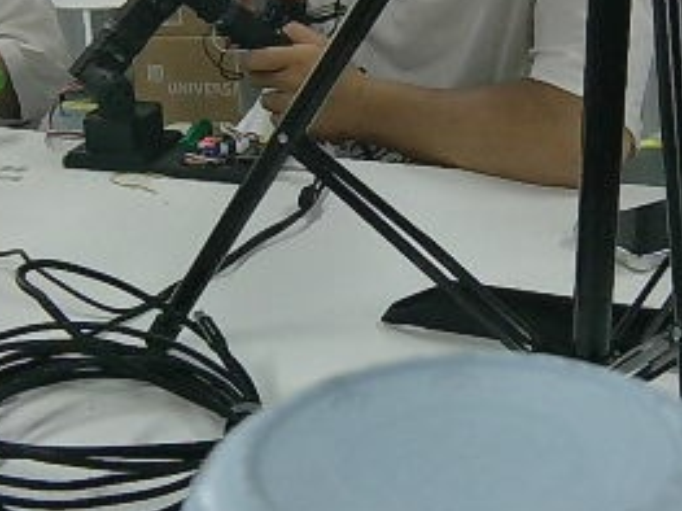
Input: Quick one: depth of the surface at (86, 361)? (in inches)
Output: 30.5 in
Input: Tell me how far into the scene the surface at (265, 35) sits, measured from the camera. (in inches)
Output: 50.1 in
Input: How far away does the surface at (561, 247) sit from the point where this was shot? (in inches)
Output: 37.4 in
